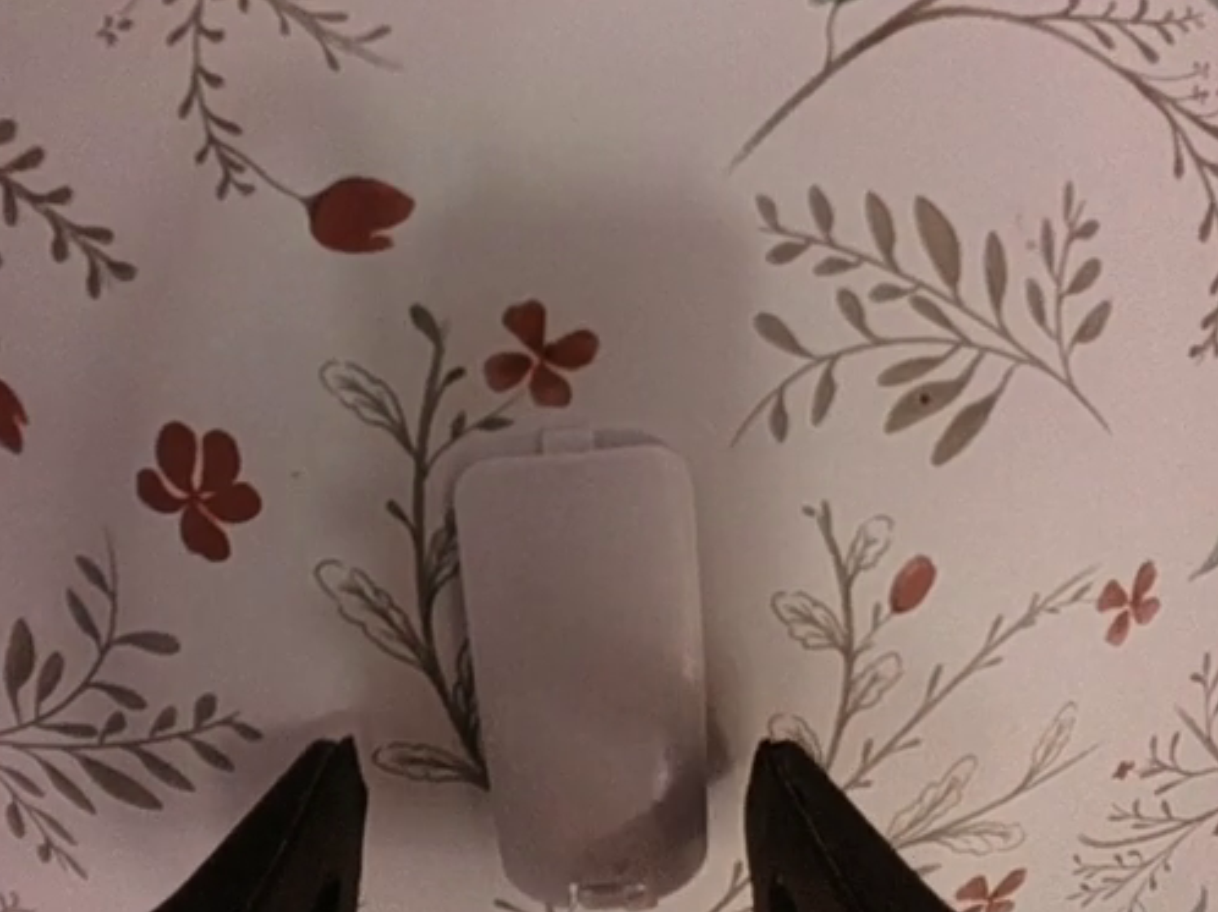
* **the small white plastic cover at pixel (578, 517) physical width:** 0.03 meters
* **the small white plastic cover at pixel (578, 517) distance from viewpoint:** 0.10 meters
